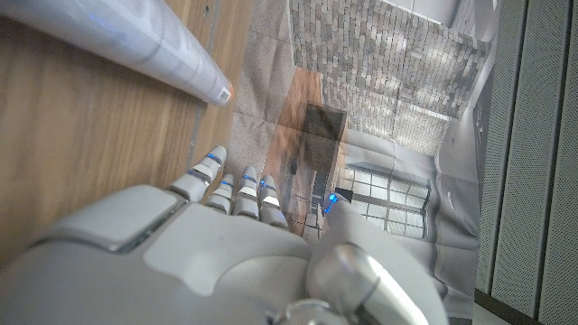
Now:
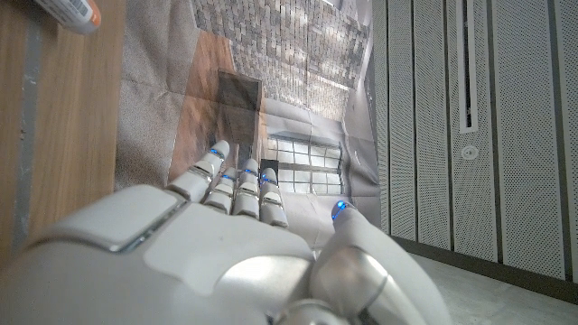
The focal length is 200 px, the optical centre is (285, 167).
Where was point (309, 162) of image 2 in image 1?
[387, 198]
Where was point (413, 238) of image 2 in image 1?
[528, 313]
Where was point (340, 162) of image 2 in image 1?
[426, 202]
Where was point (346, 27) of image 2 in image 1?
[456, 47]
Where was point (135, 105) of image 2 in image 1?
[240, 132]
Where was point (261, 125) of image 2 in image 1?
[340, 155]
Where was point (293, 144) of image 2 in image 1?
[371, 177]
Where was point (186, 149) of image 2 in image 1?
[272, 171]
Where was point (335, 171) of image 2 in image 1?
[418, 211]
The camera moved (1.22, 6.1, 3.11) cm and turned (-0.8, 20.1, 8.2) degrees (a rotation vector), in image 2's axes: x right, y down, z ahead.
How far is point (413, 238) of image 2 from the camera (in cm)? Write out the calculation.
Match in image 1: (528, 313)
Lens distortion: small, but non-square pixels can throw off triangulation
Depth ≈ 134.7 cm
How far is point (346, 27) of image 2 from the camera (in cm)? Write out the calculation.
Match in image 1: (456, 47)
Lens distortion: small, but non-square pixels can throw off triangulation
Depth ≈ 76.9 cm
